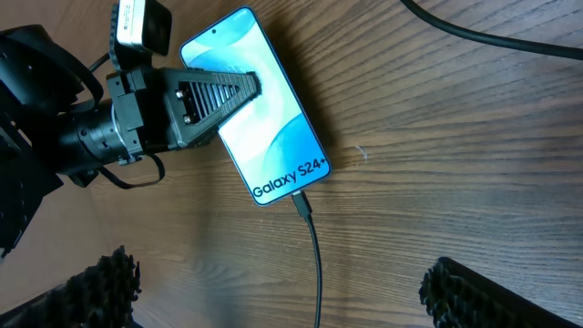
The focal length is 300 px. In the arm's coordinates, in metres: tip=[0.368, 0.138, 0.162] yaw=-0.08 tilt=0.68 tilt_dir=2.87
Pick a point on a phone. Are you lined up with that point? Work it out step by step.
Phone: at (268, 136)
Where the gripper would land if lowered straight down: (430, 156)
Error right in the image ≈ -0.118 m
Error up in the image ≈ 0.008 m
Image right, in the arm's axes = (cos(yaw), sin(yaw)) = (cos(-0.08), sin(-0.08)) = (0.997, -0.080)
Image up, in the arm's axes = (-sin(yaw), cos(yaw)) = (0.080, 0.997)
Move = error right × image right + error up × image up = -0.118 × (0.997, -0.080) + 0.008 × (0.080, 0.997) = (-0.117, 0.017) m
New position = tip + move = (0.368, 0.138) + (-0.117, 0.017) = (0.251, 0.155) m
Distance to move = √((-0.117)² + 0.017²) = 0.118 m
Lined up (within 0.02 m)? 0.118 ≥ 0.02, so no
